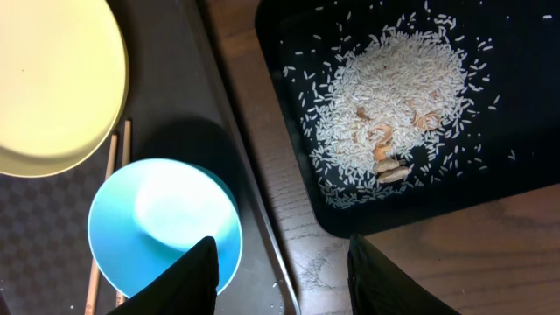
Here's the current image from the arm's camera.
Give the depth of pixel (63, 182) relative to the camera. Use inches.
10.3 inches
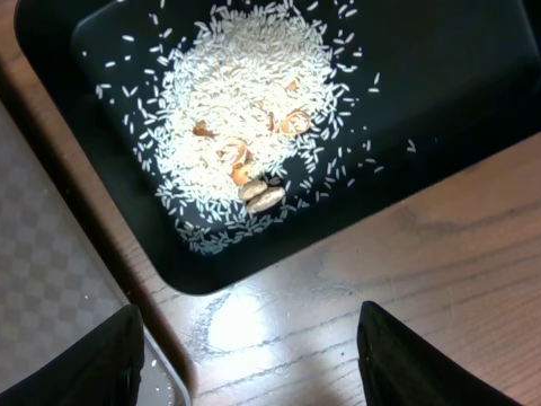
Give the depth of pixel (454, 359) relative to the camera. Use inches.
11.0 inches
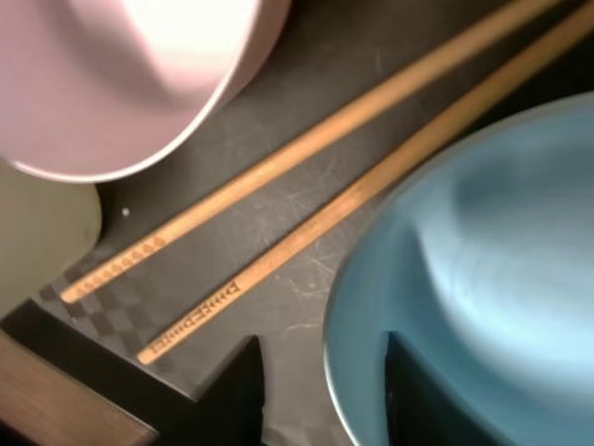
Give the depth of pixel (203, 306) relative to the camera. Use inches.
6.8 inches
